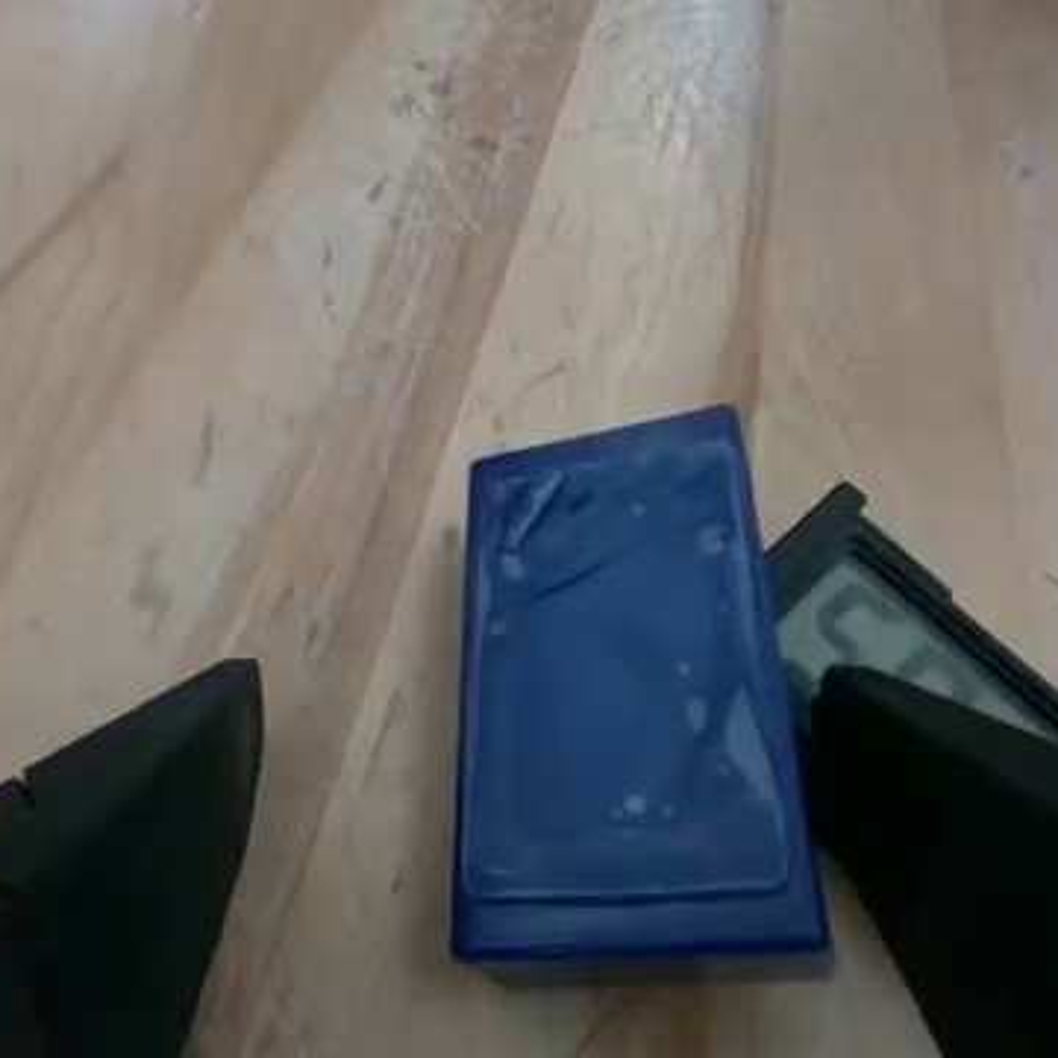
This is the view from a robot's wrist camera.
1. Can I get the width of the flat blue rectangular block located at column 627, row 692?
It's about 0.033 m across.
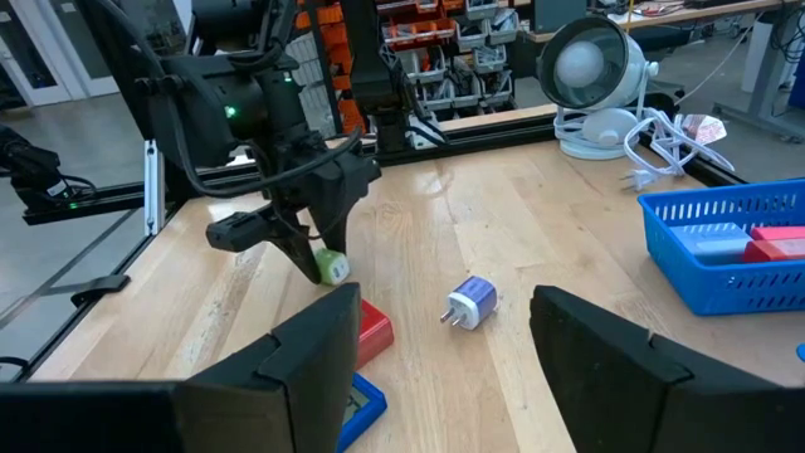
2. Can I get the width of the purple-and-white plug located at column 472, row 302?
It's about 0.043 m across.
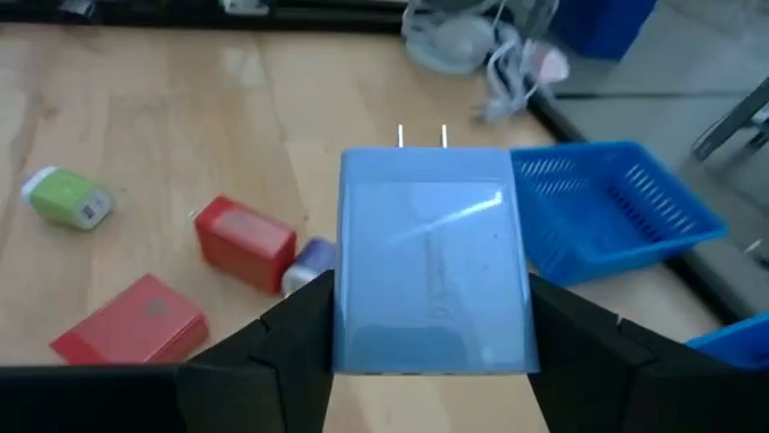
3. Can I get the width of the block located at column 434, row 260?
It's about 0.043 m across.
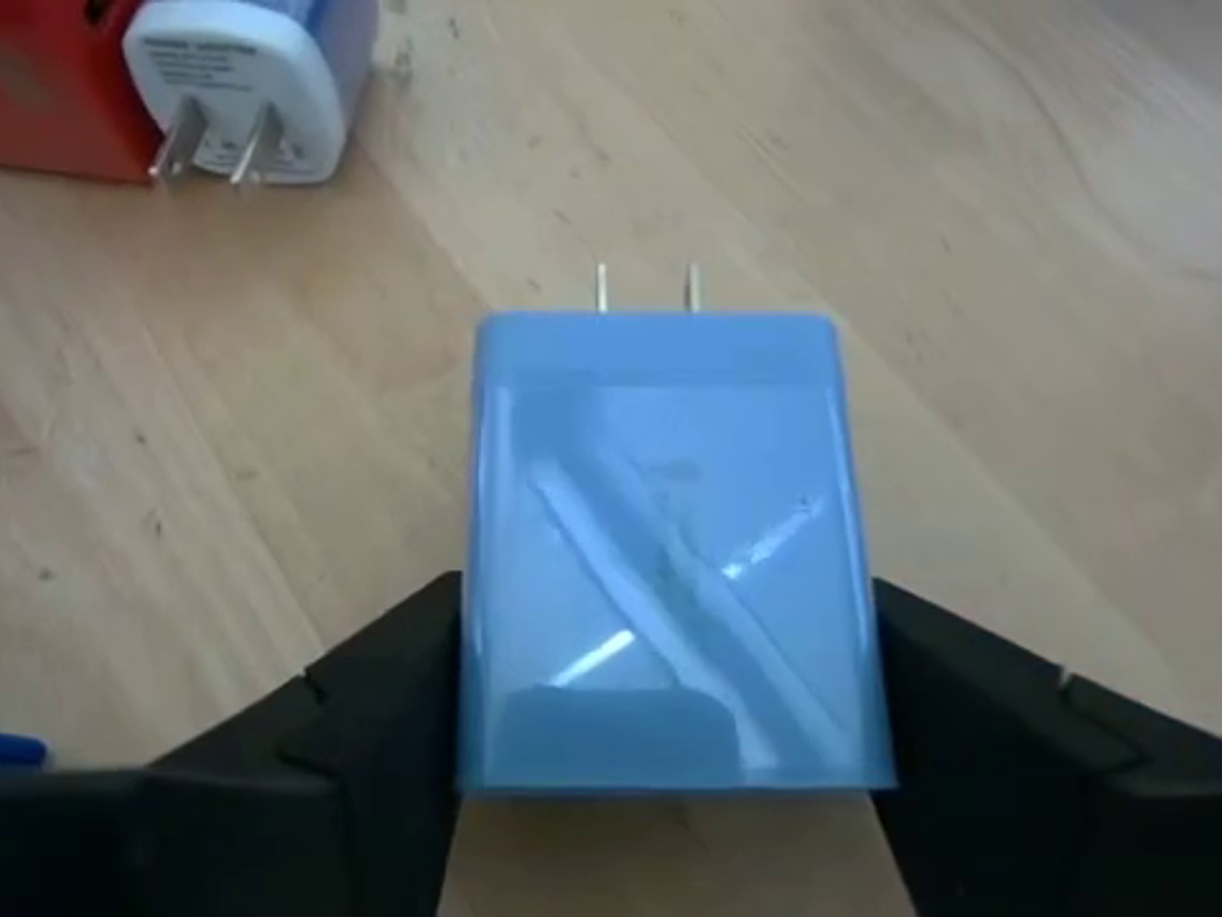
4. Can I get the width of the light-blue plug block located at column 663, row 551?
It's about 0.042 m across.
